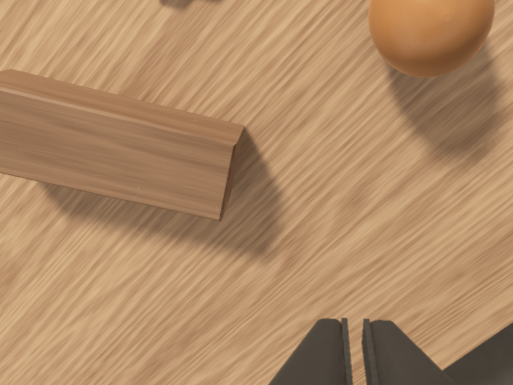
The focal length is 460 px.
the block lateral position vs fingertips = Left: 8.1 centimetres
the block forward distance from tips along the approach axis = 7.1 centimetres
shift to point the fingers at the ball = Right: 2.4 centimetres / up: 6.3 centimetres
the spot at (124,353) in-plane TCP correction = Left: 10.6 centimetres / down: 10.0 centimetres
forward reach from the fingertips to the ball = 6.1 centimetres
